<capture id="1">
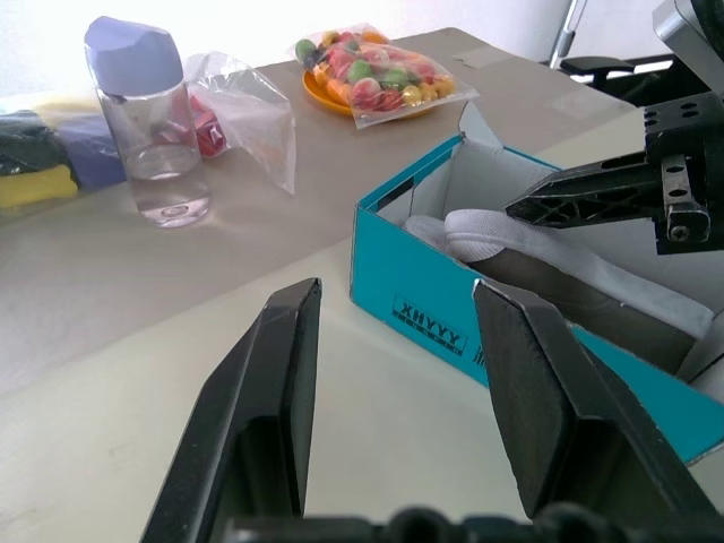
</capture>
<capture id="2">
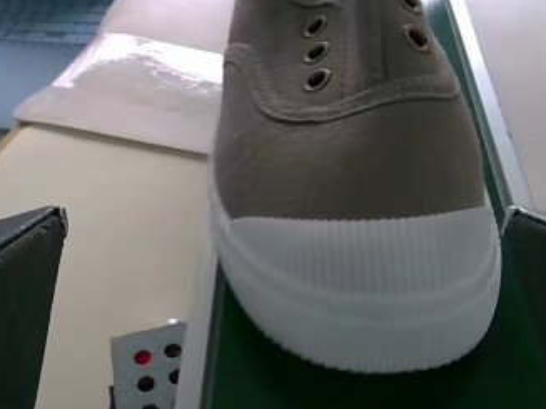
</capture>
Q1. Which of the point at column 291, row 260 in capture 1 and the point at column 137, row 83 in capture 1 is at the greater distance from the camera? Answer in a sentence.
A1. Between the point at column 291, row 260 in capture 1 and the point at column 137, row 83 in capture 1, the greater distance from the camera belongs to the point at column 291, row 260 in capture 1.

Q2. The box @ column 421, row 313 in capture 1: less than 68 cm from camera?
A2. Yes

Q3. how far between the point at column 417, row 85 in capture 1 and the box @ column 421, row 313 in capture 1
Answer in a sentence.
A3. A string stretched from the point at column 417, row 85 in capture 1 to the box @ column 421, row 313 in capture 1 would measure 36.4 cm.

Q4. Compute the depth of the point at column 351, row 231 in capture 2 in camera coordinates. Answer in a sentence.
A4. The point at column 351, row 231 in capture 2 appears at a camera distance of 12.5 cm.

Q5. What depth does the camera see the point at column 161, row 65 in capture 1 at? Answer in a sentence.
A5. Relative to the camera, the point at column 161, row 65 in capture 1 sits at a depth of 30.8 cm.

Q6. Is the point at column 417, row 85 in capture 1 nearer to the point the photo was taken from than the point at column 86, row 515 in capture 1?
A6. No

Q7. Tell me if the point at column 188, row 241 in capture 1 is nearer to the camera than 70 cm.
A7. Yes

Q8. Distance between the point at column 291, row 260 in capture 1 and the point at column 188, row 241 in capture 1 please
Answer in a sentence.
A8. The vector from the point at column 291, row 260 in capture 1 to the point at column 188, row 241 in capture 1 has a length of 9.5 cm.

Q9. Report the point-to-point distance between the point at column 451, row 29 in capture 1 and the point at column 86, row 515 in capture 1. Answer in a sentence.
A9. The vector from the point at column 451, row 29 in capture 1 to the point at column 86, row 515 in capture 1 has a length of 91.1 cm.

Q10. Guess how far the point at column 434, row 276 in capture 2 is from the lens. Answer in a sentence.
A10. The picture puts the point at column 434, row 276 in capture 2 at a depth of 12.6 cm.

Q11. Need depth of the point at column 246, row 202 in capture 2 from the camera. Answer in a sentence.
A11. The picture puts the point at column 246, row 202 in capture 2 at a depth of 13.5 cm.

